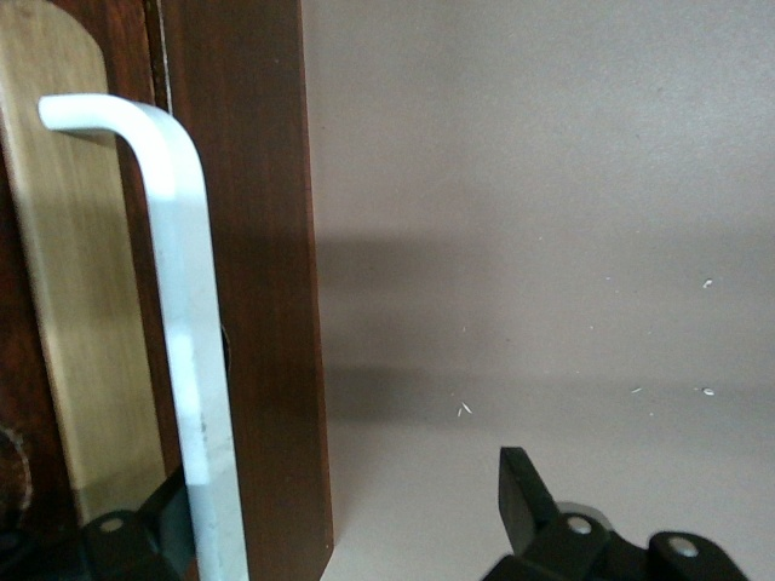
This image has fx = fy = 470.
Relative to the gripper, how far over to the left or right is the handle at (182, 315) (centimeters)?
4 centimeters left
